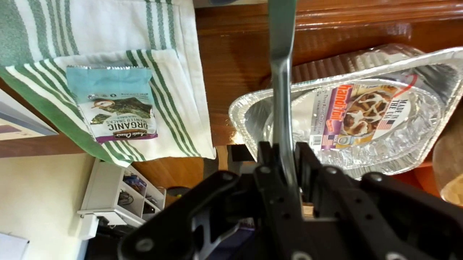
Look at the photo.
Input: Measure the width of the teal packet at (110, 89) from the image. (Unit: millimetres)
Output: About 84 mm across.
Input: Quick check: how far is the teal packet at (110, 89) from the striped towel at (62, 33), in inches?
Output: Straight line: 3.3 in.
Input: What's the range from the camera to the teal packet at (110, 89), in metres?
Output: Depth: 0.297 m.
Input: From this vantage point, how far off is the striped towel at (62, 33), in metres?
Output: Looks like 0.299 m.
